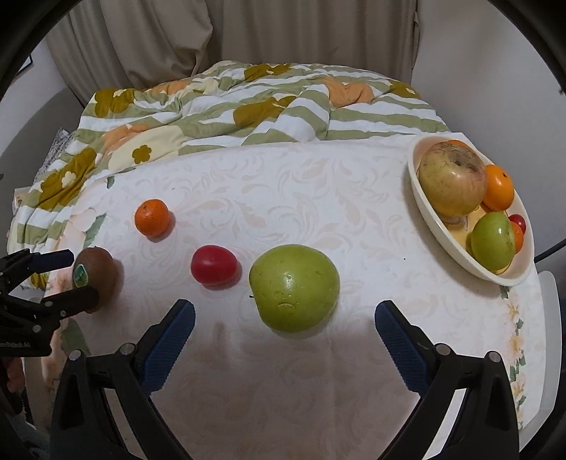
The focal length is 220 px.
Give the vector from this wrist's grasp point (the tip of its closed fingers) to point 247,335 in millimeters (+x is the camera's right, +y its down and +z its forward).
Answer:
(-27, 30, 14)

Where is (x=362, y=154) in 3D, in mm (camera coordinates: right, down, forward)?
(91, -100, 225)

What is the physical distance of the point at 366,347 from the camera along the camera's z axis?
134 millimetres

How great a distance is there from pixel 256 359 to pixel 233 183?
0.163 m

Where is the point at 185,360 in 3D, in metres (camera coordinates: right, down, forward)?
(-0.074, 0.089, 0.134)

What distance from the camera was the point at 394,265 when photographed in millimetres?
161

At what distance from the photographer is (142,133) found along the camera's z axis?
0.537m

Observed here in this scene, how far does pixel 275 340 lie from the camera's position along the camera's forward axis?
0.462 feet

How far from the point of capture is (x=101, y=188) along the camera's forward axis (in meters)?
0.233

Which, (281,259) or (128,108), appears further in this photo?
(128,108)

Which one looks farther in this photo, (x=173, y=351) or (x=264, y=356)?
(x=264, y=356)

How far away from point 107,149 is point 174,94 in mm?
355

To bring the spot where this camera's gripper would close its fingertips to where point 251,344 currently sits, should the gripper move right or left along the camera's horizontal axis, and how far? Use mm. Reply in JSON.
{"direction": "left", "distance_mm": 23}

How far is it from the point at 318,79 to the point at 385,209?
791mm

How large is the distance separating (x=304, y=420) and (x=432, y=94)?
1.293 meters

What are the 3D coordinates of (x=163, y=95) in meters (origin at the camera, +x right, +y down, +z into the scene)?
(-0.506, -0.620, 0.656)

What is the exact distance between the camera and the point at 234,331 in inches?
5.70

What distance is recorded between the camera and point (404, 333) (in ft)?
0.248

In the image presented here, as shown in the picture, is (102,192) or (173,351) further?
(102,192)

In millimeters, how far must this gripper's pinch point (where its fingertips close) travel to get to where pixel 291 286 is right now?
22

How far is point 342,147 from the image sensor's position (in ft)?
0.757

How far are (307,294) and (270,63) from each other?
135.4cm

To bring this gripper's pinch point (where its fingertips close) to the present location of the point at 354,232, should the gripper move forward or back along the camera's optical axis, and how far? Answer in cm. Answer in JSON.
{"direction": "forward", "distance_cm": 4.8}

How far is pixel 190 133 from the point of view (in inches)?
21.41

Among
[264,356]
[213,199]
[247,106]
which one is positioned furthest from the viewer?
[247,106]

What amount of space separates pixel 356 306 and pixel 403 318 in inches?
2.53

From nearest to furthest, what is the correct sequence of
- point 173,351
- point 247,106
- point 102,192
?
point 173,351 → point 102,192 → point 247,106
